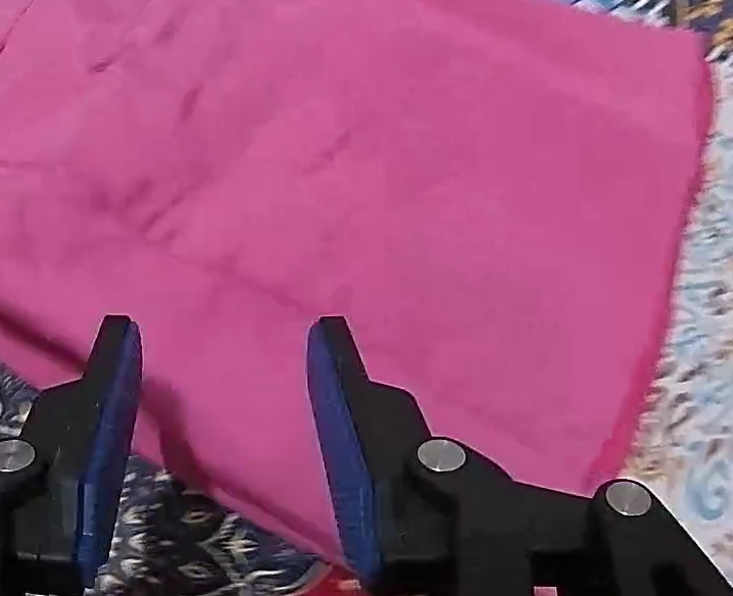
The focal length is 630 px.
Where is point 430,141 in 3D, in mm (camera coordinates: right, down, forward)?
(24, -56, 226)

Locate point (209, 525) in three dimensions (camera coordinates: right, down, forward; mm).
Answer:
(-35, 56, 144)

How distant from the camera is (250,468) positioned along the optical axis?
5.71 inches

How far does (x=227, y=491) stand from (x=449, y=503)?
0.081 m

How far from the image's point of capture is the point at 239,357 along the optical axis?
0.162 meters

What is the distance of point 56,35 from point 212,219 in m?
0.121

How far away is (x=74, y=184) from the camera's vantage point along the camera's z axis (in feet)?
0.600

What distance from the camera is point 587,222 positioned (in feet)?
0.728

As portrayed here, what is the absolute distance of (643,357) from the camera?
205 millimetres

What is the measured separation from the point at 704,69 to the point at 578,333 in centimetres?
15.2

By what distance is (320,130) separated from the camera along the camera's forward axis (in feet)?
0.710

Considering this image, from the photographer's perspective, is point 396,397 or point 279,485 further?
point 279,485

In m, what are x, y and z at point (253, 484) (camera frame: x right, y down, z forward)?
(-0.025, 0.045, 0.144)

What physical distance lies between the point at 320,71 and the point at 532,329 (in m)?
0.123

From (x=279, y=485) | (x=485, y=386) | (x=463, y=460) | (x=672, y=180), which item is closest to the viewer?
(x=463, y=460)

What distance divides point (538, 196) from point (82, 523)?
7.54 inches

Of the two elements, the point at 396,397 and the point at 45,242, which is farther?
the point at 45,242

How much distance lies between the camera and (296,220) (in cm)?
19.7

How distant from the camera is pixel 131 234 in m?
0.180

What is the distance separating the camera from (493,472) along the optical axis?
85 mm

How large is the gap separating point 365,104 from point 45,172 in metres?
0.117

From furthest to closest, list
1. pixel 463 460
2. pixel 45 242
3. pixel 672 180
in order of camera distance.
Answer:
pixel 672 180 → pixel 45 242 → pixel 463 460

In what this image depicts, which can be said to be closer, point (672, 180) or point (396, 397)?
point (396, 397)
